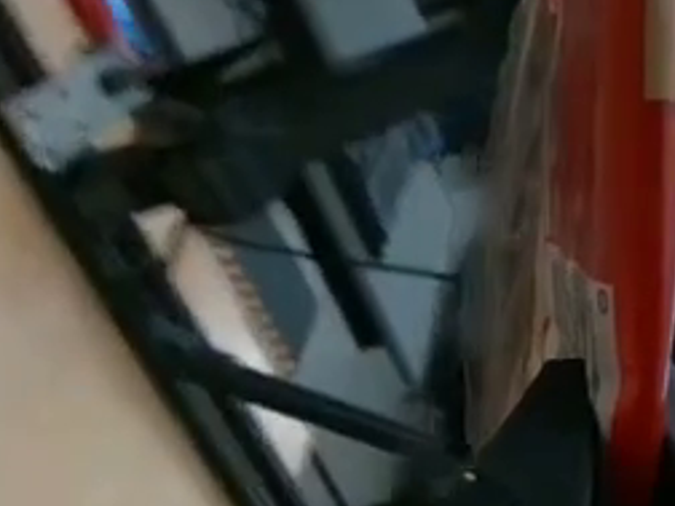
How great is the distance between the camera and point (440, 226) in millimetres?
1443

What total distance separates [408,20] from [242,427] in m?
0.643

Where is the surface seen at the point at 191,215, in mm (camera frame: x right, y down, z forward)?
(-103, -28, 680)

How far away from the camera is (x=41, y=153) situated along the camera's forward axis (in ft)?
2.199

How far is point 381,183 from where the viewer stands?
3.839ft

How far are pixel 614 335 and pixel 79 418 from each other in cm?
60.3

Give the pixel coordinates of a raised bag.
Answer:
[585,161]

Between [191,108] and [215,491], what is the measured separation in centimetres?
31.9

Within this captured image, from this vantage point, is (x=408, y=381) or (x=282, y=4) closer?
(x=282, y=4)

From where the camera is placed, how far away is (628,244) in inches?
3.22

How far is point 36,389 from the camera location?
61.5 cm

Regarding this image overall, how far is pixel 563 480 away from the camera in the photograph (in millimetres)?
68

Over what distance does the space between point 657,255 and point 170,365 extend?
672 mm

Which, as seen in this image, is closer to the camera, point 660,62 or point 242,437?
point 660,62

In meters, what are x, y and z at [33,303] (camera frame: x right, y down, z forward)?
(-0.198, 0.034, 0.639)

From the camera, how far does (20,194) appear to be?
2.178ft

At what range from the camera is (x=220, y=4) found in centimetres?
330.7

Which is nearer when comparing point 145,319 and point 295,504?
point 145,319
